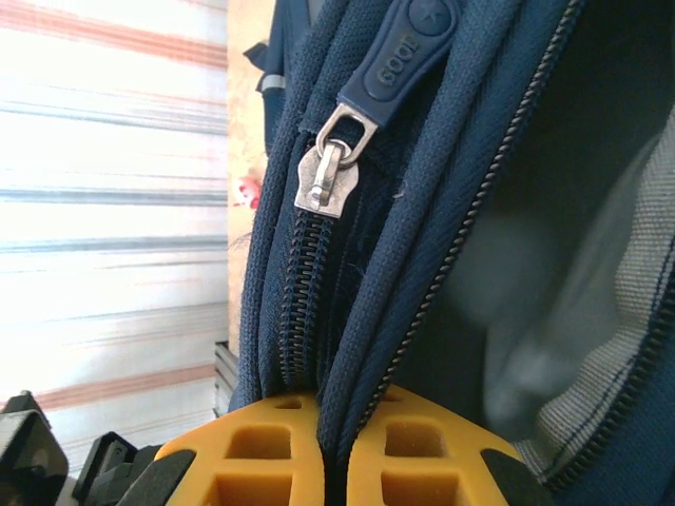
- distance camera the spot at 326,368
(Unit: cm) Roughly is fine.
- 8cm.
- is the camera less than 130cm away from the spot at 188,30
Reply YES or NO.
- YES.
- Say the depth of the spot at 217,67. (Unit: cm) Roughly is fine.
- 66cm.
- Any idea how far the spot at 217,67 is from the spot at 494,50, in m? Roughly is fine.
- 0.69m.
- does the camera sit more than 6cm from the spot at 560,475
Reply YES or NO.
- YES.
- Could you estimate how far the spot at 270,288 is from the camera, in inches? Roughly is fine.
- 3in.
